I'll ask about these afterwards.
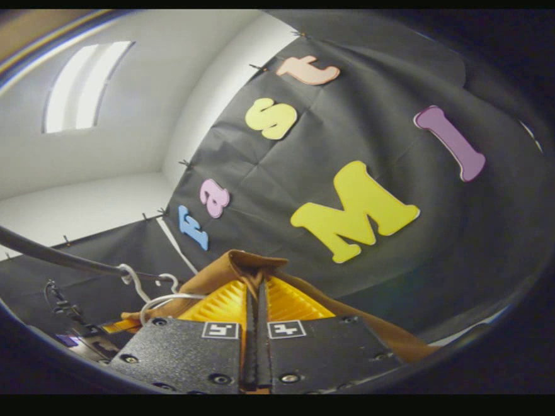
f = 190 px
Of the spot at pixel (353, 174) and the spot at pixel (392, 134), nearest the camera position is the spot at pixel (392, 134).
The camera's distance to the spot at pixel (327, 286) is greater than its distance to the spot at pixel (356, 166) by 213 mm.
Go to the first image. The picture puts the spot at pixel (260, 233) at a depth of 791 mm.
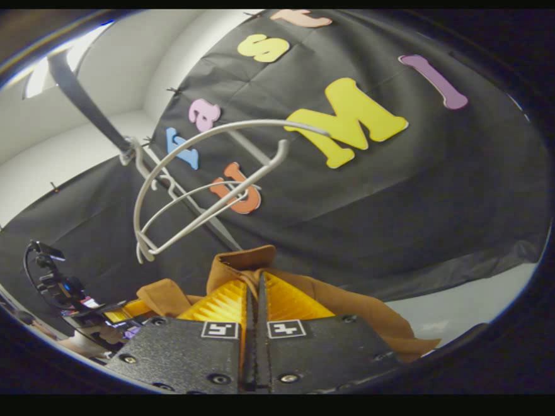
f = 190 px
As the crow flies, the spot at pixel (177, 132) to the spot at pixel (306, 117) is 684 mm.
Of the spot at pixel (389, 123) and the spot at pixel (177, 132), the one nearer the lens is the spot at pixel (389, 123).
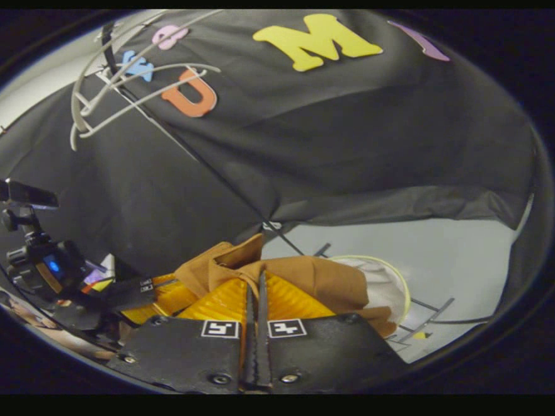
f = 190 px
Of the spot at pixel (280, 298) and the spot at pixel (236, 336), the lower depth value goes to the spot at pixel (236, 336).
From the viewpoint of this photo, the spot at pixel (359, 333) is 58 mm away.
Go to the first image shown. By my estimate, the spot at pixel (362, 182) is 493 mm from the camera.
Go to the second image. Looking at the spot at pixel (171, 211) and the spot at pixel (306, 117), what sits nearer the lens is the spot at pixel (306, 117).
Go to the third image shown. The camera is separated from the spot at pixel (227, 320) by 78 mm.
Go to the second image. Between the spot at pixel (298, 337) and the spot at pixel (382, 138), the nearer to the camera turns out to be the spot at pixel (298, 337).
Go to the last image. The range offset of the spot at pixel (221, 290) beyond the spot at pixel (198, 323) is 45 mm.
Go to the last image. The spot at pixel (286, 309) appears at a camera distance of 91 mm.
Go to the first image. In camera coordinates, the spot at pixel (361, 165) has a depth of 477 mm.
